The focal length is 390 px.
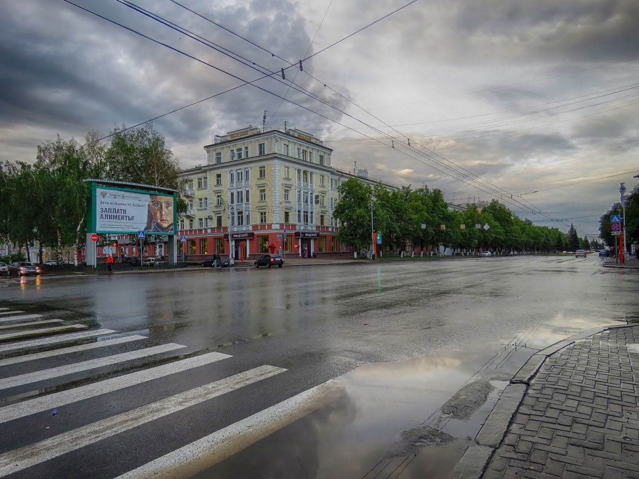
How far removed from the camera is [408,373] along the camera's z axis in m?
5.24

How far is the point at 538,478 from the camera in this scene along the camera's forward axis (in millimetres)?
2701

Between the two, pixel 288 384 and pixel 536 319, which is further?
pixel 536 319

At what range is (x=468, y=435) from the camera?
3.50m

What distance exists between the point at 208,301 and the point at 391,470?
10.1 meters

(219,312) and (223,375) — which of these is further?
(219,312)

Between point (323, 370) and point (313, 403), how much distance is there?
1.14 meters

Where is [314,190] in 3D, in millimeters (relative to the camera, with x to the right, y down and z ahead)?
(-734, -7528, 60438)

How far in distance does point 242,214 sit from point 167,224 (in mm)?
19415

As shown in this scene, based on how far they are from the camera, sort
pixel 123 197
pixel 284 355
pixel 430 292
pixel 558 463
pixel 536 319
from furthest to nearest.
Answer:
pixel 123 197, pixel 430 292, pixel 536 319, pixel 284 355, pixel 558 463

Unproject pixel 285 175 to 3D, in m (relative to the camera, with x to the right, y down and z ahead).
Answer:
(-4.82, -9.00, 55.06)

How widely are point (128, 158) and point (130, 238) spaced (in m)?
24.0

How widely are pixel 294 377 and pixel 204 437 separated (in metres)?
1.67

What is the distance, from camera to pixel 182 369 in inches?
211

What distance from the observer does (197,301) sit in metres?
12.4

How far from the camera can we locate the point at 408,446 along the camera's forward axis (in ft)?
11.0

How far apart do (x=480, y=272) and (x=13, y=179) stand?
45.8 m

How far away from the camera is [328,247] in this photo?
2441 inches

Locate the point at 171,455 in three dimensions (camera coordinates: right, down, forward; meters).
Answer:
(-1.20, 1.75, 3.15)

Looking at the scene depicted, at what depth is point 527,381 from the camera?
459 cm

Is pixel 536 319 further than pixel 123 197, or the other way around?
pixel 123 197

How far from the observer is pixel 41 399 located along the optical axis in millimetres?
4430

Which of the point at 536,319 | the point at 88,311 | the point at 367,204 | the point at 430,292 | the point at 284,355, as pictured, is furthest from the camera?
the point at 367,204
